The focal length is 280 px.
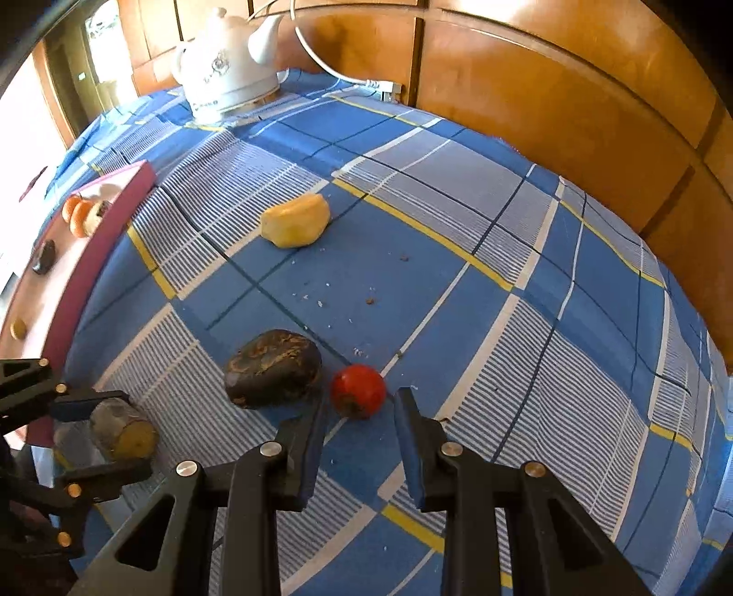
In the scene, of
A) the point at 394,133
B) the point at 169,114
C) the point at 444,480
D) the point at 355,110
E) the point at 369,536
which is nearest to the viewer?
the point at 444,480

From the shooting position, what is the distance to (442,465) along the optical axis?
0.07 meters

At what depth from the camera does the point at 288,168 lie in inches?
8.78

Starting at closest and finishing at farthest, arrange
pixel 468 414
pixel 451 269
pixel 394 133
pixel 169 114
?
pixel 468 414 < pixel 451 269 < pixel 394 133 < pixel 169 114

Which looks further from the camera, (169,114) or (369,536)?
(169,114)

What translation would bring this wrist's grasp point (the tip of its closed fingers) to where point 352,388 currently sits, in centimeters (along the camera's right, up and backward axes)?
(-0.4, 0.6, 0.8)

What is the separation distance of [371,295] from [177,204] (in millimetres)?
189

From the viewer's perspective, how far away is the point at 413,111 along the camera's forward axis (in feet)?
0.96

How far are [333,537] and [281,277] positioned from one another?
0.15 metres

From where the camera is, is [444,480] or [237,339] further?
[237,339]

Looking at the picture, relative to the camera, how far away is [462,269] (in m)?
0.18

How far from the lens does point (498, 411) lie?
0.450 feet

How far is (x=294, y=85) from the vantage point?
354 millimetres

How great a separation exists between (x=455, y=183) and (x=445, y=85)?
20.9cm

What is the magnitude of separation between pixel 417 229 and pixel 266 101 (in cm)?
34.4

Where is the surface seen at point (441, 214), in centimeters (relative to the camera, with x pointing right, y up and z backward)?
(6.3, 8.2, -20.1)

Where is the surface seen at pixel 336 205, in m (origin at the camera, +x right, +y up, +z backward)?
(-0.018, 0.088, -0.203)

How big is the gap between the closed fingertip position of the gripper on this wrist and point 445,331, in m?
0.07

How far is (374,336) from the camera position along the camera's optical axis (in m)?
0.16

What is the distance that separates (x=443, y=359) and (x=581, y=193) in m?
0.29

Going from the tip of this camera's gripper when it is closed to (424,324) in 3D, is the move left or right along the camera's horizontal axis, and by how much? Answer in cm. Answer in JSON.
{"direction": "right", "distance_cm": 3.6}

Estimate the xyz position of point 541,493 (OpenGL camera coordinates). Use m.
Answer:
(0.049, -0.047, -0.053)

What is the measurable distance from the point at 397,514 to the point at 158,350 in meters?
0.17

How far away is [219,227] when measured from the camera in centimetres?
19.1

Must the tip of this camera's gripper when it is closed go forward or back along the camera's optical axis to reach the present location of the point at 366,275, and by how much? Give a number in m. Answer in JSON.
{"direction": "forward", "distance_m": 0.046}

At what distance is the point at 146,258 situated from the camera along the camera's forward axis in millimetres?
169

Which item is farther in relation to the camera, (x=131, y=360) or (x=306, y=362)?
(x=131, y=360)
